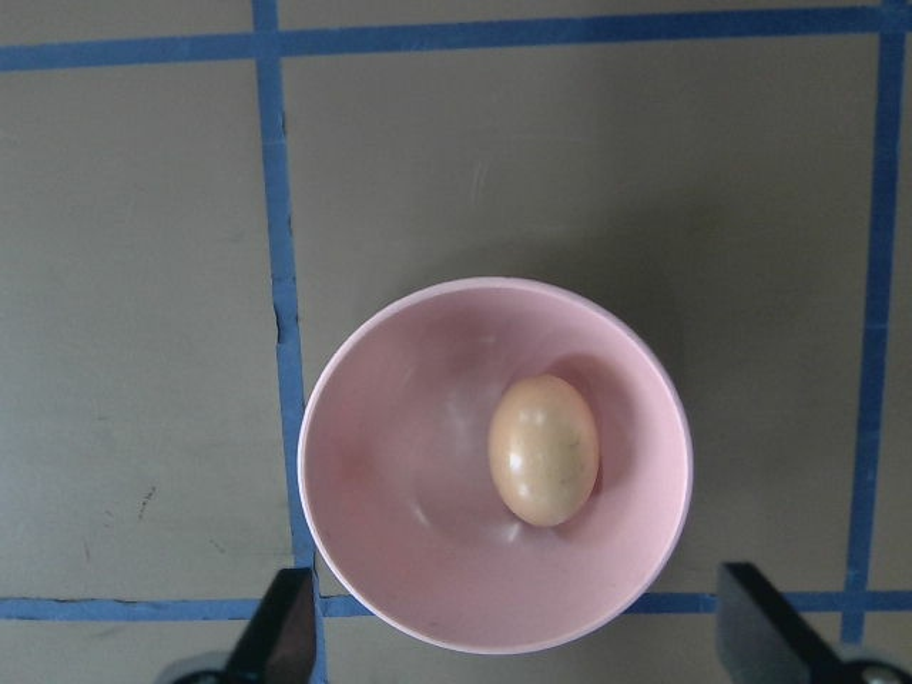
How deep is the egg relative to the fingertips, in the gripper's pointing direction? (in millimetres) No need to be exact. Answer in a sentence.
The remaining forward travel before the fingers are even with the egg is 86 mm.
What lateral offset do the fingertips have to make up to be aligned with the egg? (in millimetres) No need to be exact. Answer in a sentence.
The sideways correction needed to align the end effector with the egg is 19 mm to the right.
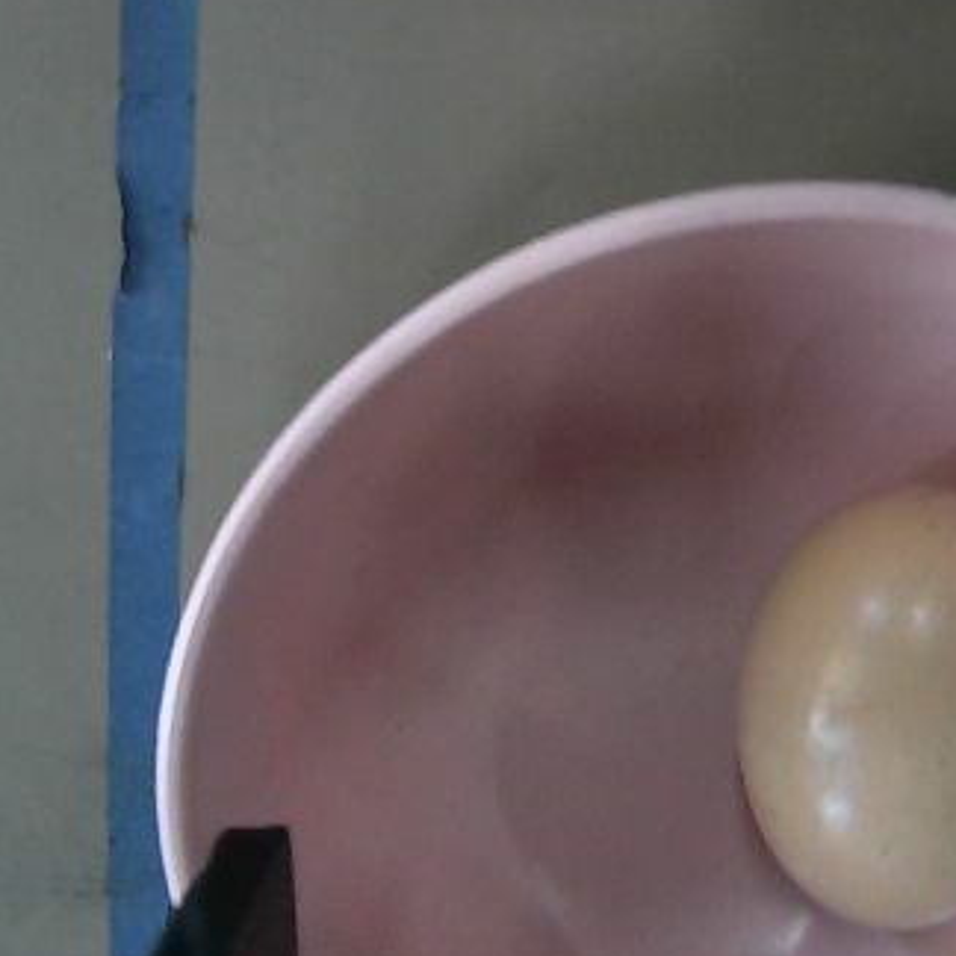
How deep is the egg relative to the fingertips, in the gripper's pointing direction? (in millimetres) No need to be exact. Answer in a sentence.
The remaining forward travel before the fingers are even with the egg is 10 mm.
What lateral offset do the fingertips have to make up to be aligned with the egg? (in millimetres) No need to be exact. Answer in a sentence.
The sideways correction needed to align the end effector with the egg is 26 mm to the right.
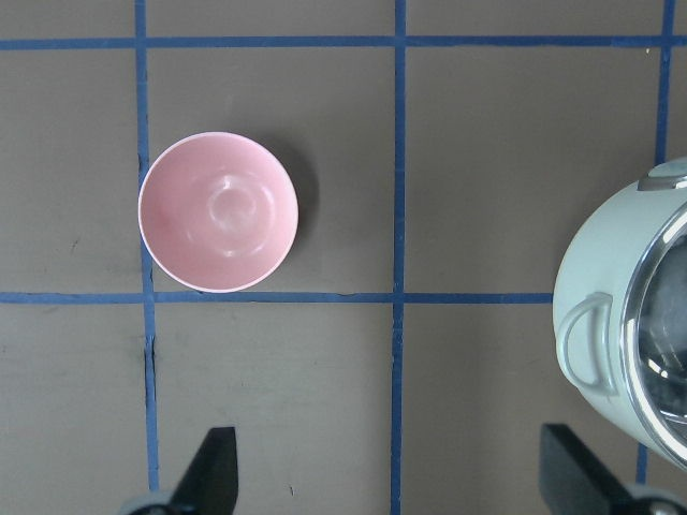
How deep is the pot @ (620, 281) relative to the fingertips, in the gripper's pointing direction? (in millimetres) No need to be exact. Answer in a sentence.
The remaining forward travel before the fingers are even with the pot is 187 mm.
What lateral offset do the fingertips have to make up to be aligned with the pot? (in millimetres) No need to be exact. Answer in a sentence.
The sideways correction needed to align the end effector with the pot is 178 mm to the right.
